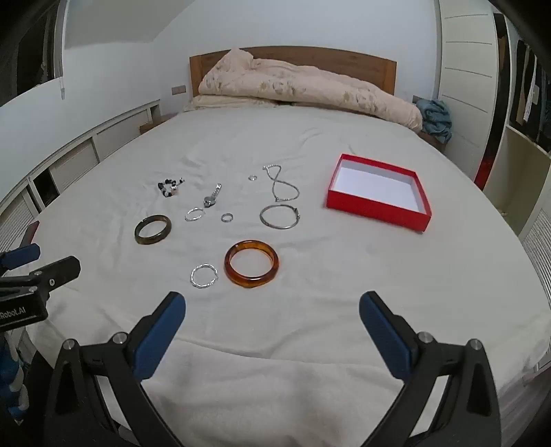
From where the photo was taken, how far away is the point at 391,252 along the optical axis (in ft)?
0.957

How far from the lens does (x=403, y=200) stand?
1.294 feet

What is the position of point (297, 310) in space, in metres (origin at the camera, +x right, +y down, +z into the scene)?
(0.028, 0.091, 0.231)

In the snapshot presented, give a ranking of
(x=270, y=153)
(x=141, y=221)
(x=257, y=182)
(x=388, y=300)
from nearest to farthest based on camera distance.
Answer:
(x=388, y=300), (x=141, y=221), (x=257, y=182), (x=270, y=153)

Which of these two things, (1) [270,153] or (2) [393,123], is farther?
(2) [393,123]

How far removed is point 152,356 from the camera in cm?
6.4

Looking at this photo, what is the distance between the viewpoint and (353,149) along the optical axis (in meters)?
0.626

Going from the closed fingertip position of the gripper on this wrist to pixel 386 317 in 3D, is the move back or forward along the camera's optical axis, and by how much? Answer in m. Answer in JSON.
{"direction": "back", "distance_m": 0.052}

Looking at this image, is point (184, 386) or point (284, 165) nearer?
point (184, 386)

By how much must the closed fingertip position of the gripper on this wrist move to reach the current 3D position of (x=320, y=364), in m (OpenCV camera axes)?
(0.047, 0.099, 0.051)

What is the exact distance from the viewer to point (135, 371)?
51mm

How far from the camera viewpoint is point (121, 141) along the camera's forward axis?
53.38 inches

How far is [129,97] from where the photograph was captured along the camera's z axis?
4.145ft

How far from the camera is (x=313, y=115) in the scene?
103.8 cm

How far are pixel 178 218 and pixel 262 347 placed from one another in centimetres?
27.2

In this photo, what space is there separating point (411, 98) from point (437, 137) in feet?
1.555

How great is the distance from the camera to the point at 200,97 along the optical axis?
4.338ft

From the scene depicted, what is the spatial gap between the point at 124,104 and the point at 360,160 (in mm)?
1915

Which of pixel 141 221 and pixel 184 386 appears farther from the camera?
pixel 141 221

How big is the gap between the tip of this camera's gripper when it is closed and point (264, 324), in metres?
0.112

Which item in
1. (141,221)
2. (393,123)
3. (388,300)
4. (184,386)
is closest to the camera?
(184,386)

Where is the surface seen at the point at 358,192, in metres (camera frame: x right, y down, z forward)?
(0.180, -0.082, 0.417)

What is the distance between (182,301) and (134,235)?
0.300 m

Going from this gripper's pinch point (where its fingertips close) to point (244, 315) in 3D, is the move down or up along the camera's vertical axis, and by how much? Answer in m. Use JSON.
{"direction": "down", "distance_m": 0.060}

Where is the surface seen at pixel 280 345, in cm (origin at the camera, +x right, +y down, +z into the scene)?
(0.8, 12.0, 20.0)

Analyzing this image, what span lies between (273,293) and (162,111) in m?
2.371

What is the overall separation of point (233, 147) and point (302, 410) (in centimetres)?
66.2
